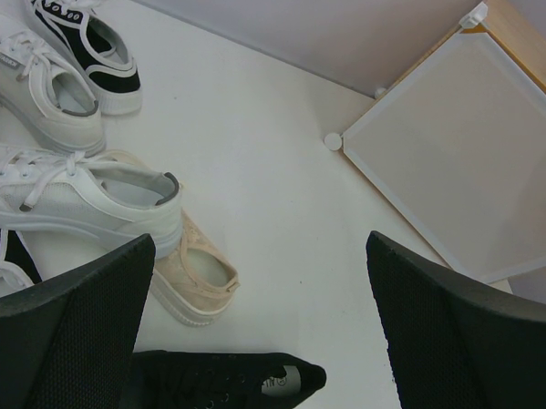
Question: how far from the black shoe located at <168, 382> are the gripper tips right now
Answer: 27.7cm

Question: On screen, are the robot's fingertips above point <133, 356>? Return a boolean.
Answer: true

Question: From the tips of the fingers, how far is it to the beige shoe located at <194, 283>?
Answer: 26.1cm

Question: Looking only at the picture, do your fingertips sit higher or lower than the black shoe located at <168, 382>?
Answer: higher

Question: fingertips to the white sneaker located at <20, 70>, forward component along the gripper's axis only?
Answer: 30.0cm

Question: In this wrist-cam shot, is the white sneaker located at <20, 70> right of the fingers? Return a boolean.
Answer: false

